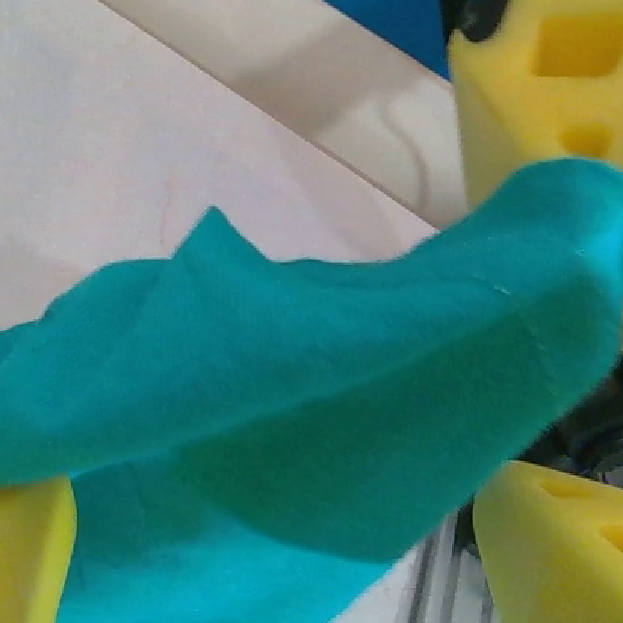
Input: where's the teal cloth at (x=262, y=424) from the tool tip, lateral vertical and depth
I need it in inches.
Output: left 0.1 inches, up 1.0 inches, back 0.5 inches
